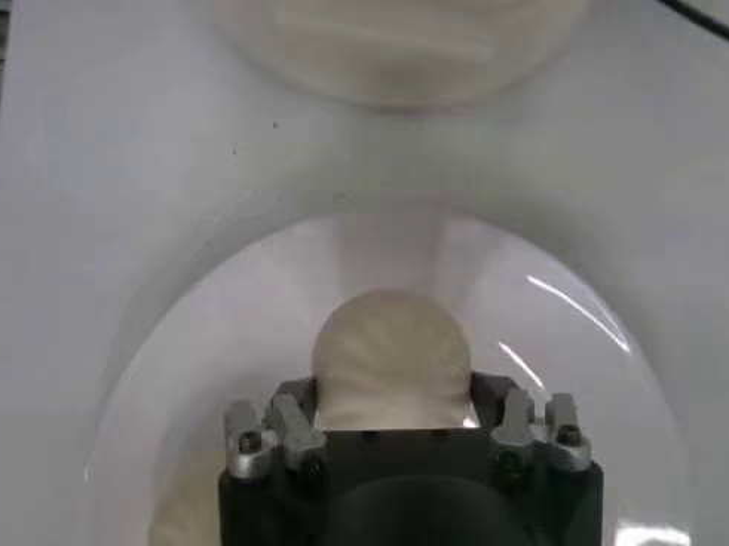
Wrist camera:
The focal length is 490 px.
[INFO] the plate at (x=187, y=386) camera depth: 265 mm.
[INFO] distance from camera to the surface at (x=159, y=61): 313 mm.
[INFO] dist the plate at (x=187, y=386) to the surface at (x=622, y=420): 246 mm.
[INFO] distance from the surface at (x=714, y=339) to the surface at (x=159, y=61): 396 mm.
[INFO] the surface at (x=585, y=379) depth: 281 mm.
